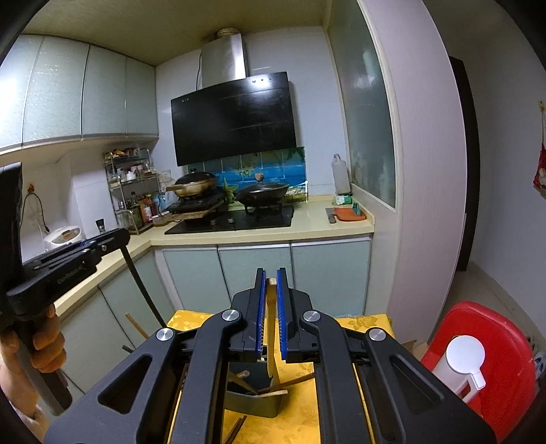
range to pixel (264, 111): 118.1 centimetres
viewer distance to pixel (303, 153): 135.6 centimetres
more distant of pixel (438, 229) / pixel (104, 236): Pixel (438, 229)
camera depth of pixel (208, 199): 118.4 centimetres
